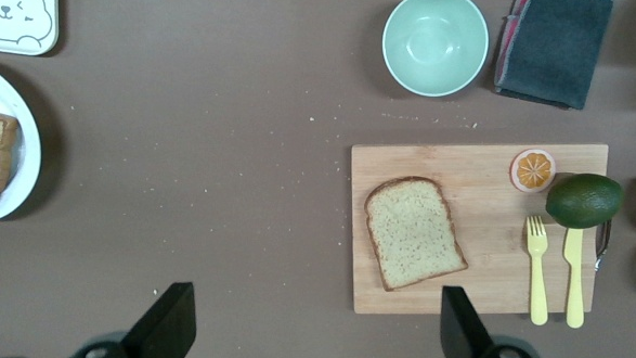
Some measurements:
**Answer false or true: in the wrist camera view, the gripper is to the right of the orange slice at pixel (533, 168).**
false

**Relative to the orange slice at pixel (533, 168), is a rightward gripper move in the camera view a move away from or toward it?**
toward

